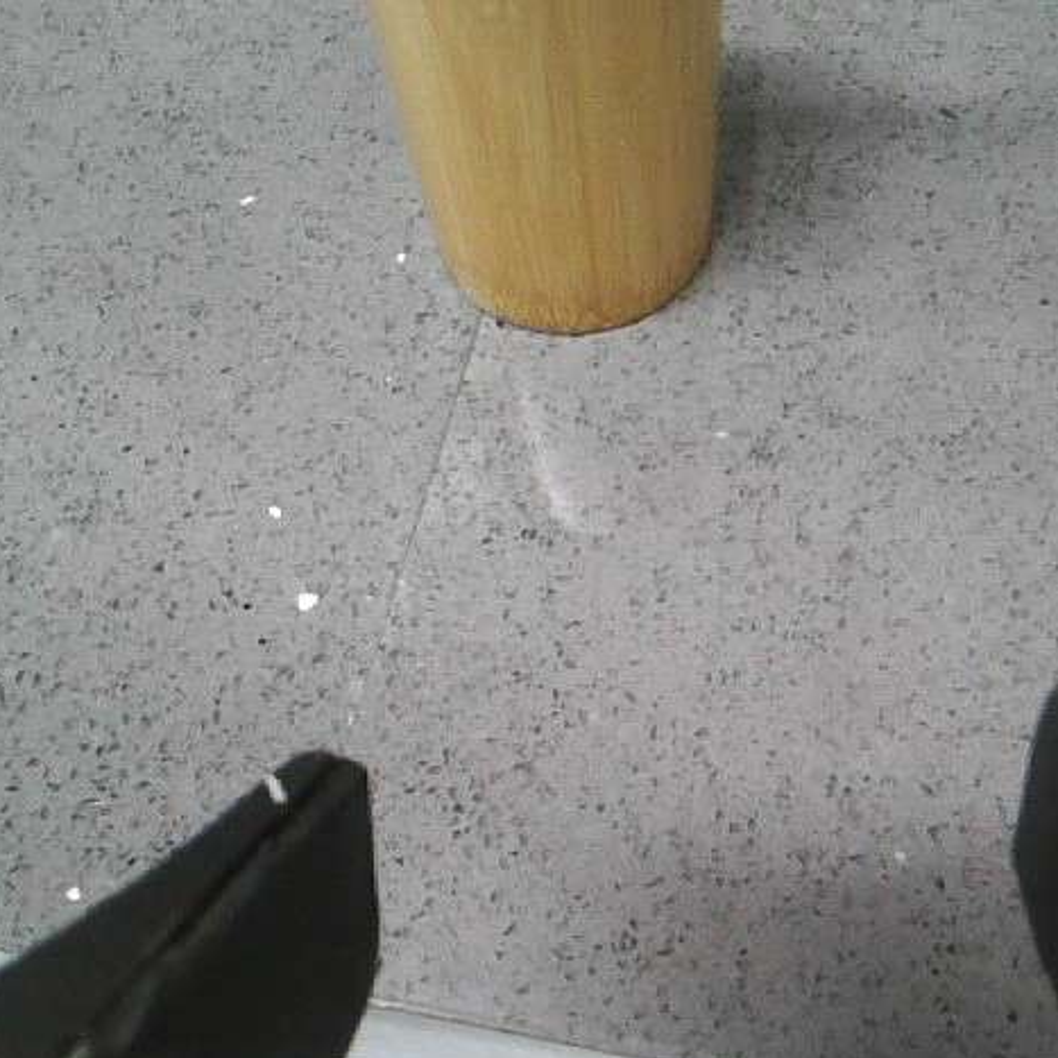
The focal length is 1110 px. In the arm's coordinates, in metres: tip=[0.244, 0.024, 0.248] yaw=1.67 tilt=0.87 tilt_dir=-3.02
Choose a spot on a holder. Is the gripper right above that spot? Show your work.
Holder: pixel (558, 148)
Going straight down, the gripper lands at: (717, 988)
Offset right in the picture ≈ -0.029 m
Offset up in the picture ≈ 0.166 m
Picture right, in the arm's axes = (cos(yaw), sin(yaw)) = (cos(1.67), sin(1.67)) = (-0.099, 0.995)
Picture up, in the arm's axes = (-sin(yaw), cos(yaw)) = (-0.995, -0.099)
Move = offset right × picture right + offset up × picture up = -0.029 × (-0.099, 0.995) + 0.166 × (-0.995, -0.099) = (-0.162, -0.045) m
Target = tip + move = (0.244, 0.024) + (-0.162, -0.045) = (0.082, -0.021) m
Distance to move = √((-0.162)² + (-0.045)²) = 0.168 m
Lined up (within 0.02 m)? 0.168 ≥ 0.02, so no
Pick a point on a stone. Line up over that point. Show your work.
Stone: pixel (415, 547)
Going straight down, the gripper lands at: (717, 988)
Offset right in the picture ≈ -0.072 m
Offset up in the picture ≈ 0.104 m
Picture right, in the arm's axes = (cos(yaw), sin(yaw)) = (cos(1.67), sin(1.67)) = (-0.099, 0.995)
Picture up, in the arm's axes = (-sin(yaw), cos(yaw)) = (-0.995, -0.099)
Move = offset right × picture right + offset up × picture up = -0.072 × (-0.099, 0.995) + 0.104 × (-0.995, -0.099) = (-0.096, -0.082) m
Target = tip + move = (0.244, 0.024) + (-0.096, -0.082) = (0.148, -0.058) m
Distance to move = √((-0.096)² + (-0.082)²) = 0.126 m
Lined up before the move (within 0.02 m)? 0.126 ≥ 0.02, so no
